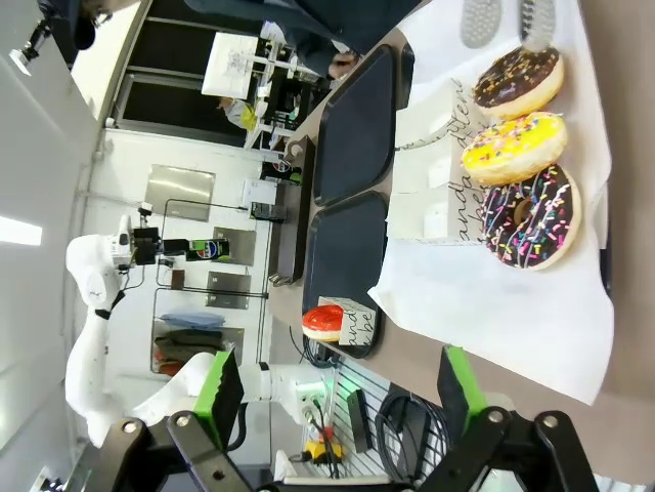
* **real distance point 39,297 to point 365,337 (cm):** 298.3
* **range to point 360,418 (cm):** 82.9
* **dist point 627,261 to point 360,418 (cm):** 74.5
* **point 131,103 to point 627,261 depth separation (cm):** 299.7
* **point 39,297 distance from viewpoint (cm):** 232.0
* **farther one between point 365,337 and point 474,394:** point 365,337
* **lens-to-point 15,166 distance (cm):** 180.6
